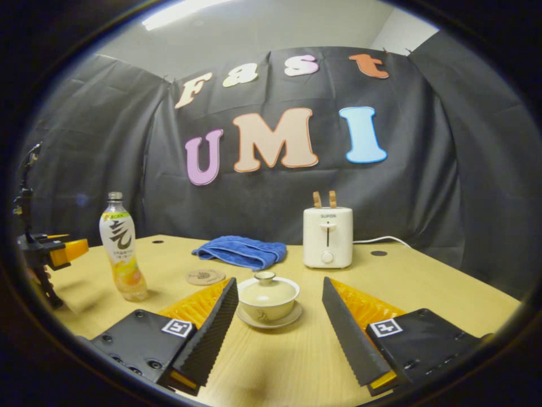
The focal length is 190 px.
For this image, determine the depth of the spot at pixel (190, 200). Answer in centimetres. 97.6 centimetres
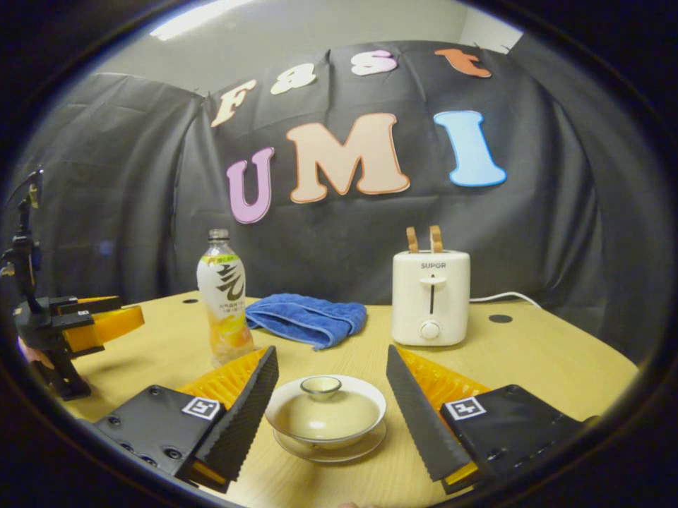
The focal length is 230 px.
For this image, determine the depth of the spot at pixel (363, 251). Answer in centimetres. 71.0 centimetres
